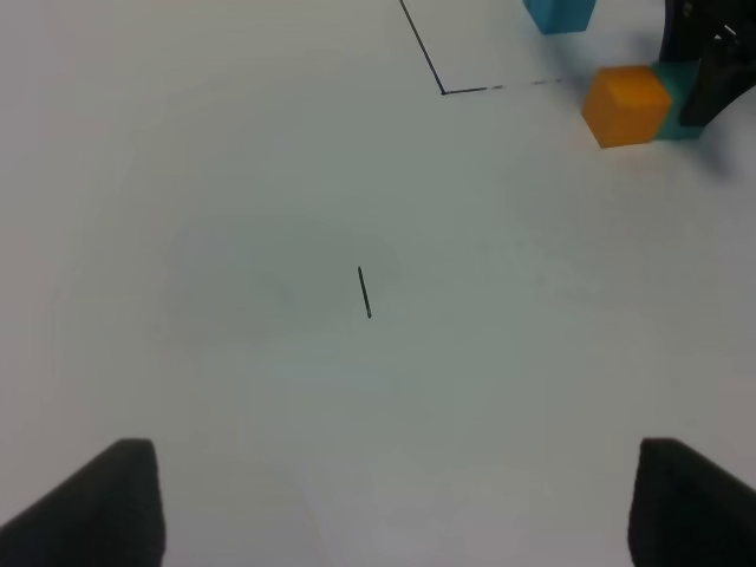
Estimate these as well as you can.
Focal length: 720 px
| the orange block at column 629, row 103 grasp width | 6.1 centimetres |
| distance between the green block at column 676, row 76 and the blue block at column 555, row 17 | 11.8 centimetres |
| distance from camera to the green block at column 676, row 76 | 50.9 centimetres |
